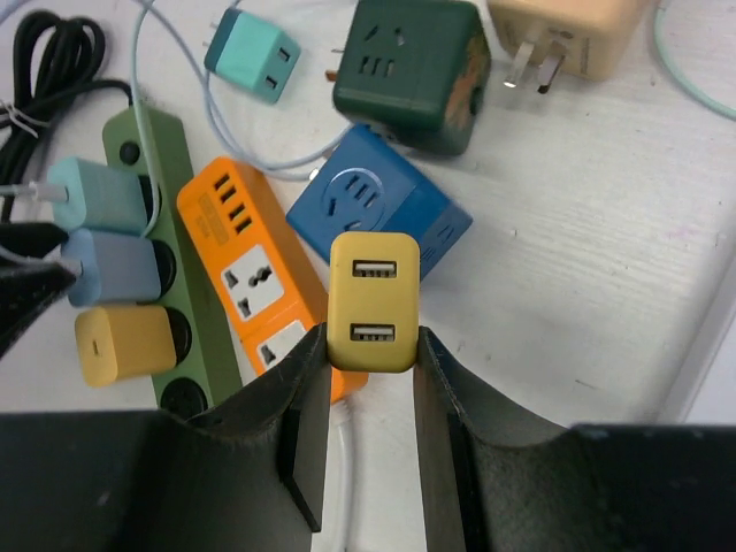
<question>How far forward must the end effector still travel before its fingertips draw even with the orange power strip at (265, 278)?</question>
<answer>Looks like 8.4 cm.</answer>
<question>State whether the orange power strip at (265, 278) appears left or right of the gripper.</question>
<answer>Pretty sure it's left.</answer>
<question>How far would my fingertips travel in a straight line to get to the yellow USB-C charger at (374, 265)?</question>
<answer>I estimate 3.0 cm.</answer>
